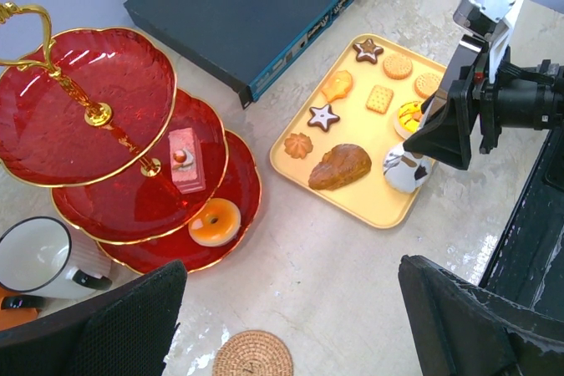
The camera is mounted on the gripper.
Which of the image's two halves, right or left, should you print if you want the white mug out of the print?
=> right
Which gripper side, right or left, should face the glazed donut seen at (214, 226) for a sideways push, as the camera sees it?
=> left
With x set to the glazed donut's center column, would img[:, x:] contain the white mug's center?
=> no
